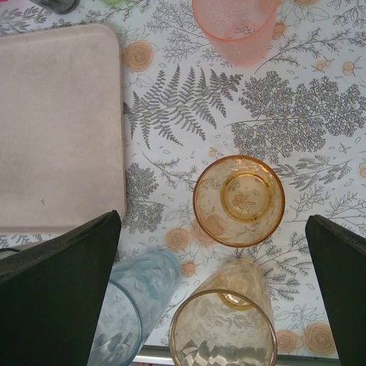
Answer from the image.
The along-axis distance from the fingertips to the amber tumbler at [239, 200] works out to 5.2 inches.
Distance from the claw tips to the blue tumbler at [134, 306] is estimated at 5.3 inches.
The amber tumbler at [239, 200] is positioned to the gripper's right.
